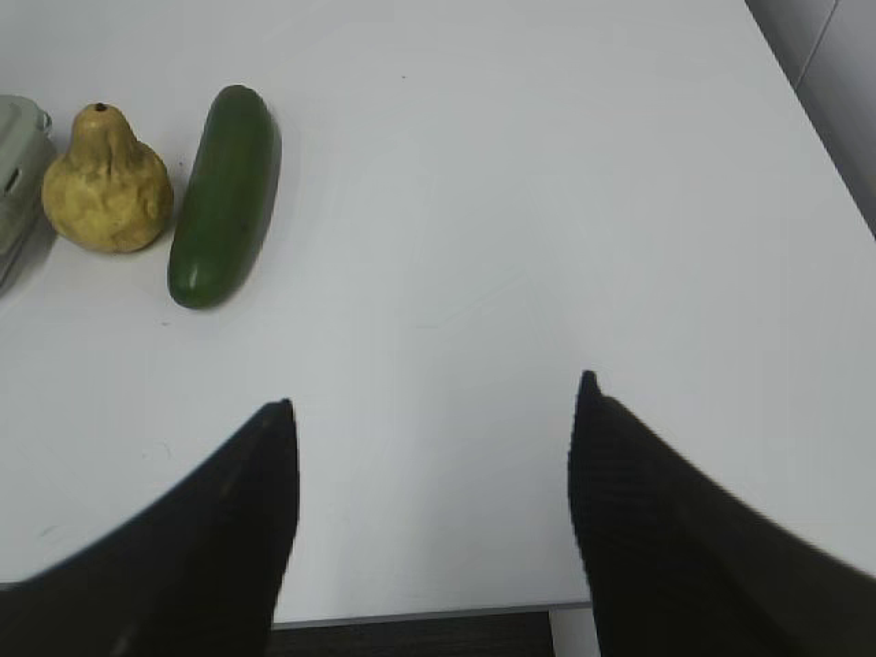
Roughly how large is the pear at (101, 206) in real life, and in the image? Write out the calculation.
Actual size ≈ 7.0 cm
Endpoints: (81, 245), (139, 139)
Apparent size = √((139 − 81)² + (245 − 139)²) = 121 px
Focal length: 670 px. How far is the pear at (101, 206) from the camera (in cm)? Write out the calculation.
Distance = focal length × actual size ÷ apparent size = 670 × 7.0 ÷ 121 = 38.8 cm
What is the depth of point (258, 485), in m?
0.095
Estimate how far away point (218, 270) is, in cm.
38.1
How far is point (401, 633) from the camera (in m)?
0.302
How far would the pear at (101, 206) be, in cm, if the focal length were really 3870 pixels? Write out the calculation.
Distance = focal length × actual size ÷ apparent size = 3870 × 7.0 ÷ 121 = 223.9 cm
